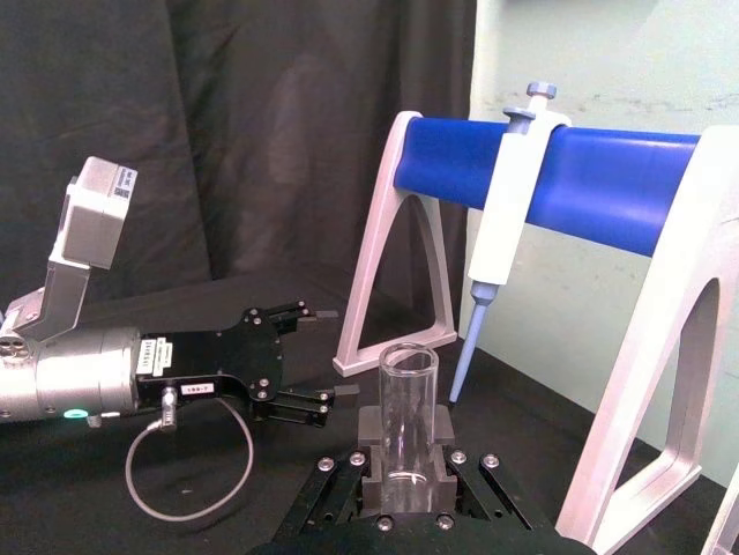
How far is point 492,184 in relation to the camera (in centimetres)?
31.0

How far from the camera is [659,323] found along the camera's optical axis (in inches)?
9.68

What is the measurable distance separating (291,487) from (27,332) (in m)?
0.220

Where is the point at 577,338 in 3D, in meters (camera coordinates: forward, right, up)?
(0.811, 0.375, -0.108)

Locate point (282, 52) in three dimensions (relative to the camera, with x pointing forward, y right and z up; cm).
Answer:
(67.8, -12.9, 33.8)

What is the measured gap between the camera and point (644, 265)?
0.681 meters

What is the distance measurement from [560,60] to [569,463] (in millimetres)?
594

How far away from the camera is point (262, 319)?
360mm

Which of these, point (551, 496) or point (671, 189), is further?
point (551, 496)

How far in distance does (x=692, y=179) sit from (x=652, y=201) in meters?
0.025

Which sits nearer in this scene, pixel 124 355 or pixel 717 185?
pixel 717 185

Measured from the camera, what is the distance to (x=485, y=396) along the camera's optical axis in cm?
48.2

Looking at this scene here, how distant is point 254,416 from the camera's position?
31.6 cm

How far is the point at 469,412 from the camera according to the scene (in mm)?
458

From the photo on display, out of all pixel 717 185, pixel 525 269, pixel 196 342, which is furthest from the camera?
pixel 525 269

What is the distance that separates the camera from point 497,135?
353mm

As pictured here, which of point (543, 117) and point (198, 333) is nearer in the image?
point (543, 117)

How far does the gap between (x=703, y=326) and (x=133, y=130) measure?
26.07 inches

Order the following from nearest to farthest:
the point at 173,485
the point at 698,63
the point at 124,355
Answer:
the point at 124,355
the point at 173,485
the point at 698,63

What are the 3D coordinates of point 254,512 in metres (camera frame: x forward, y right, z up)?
(0.340, -0.086, -0.177)

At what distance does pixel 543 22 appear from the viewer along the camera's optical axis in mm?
703

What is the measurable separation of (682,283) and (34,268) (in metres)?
0.729

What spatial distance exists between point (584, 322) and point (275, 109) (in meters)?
0.628
